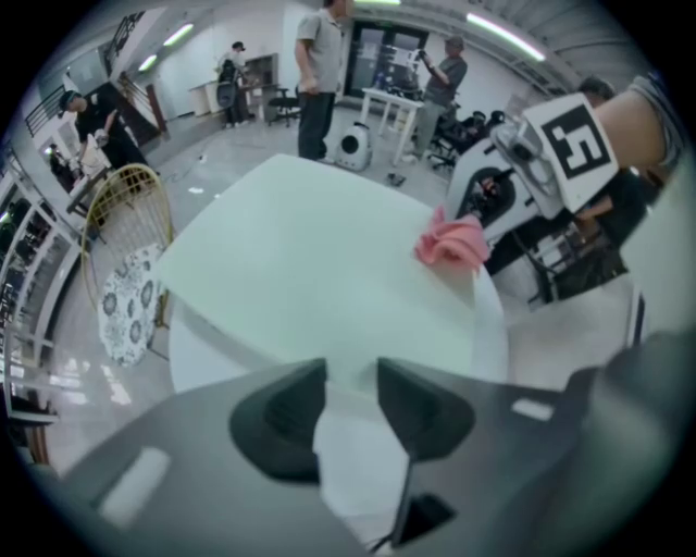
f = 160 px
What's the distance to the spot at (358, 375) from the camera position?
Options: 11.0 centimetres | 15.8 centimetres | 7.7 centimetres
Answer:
11.0 centimetres
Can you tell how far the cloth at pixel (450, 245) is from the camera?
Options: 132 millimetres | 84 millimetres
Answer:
132 millimetres
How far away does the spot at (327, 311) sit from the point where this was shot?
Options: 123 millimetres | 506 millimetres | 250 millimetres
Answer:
123 millimetres
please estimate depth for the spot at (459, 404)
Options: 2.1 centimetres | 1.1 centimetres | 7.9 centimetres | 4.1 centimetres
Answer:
4.1 centimetres
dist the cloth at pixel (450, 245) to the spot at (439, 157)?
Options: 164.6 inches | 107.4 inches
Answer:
107.4 inches
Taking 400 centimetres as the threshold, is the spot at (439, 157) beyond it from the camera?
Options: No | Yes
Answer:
No
